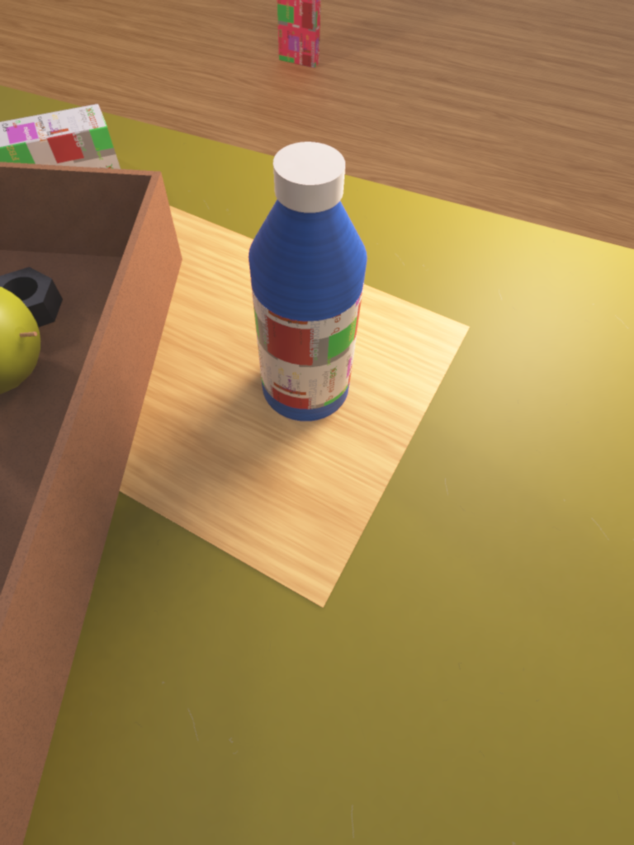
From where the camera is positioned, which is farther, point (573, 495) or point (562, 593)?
point (573, 495)

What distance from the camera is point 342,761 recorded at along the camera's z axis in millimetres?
243

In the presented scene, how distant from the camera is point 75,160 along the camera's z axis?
1.433 feet

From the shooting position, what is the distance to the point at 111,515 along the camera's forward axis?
30.1 centimetres

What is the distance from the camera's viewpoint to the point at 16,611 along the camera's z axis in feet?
0.682

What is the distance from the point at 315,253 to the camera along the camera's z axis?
233mm

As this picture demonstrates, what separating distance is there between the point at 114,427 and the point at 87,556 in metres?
0.072

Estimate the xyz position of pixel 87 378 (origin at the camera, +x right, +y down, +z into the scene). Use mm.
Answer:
(-115, -22, 260)

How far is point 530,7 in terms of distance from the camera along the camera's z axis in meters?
2.757

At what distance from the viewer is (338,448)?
1.079 ft

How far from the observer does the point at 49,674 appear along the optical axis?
0.781ft

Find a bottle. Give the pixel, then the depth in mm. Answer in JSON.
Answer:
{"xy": [307, 285], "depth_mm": 241}

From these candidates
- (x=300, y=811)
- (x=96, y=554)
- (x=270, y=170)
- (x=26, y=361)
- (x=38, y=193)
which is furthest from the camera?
(x=270, y=170)

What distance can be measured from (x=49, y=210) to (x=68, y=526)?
250 mm

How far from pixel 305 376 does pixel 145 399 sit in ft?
0.385

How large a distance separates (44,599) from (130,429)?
0.389 ft

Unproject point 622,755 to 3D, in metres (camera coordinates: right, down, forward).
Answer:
(0.146, 0.159, 0.248)
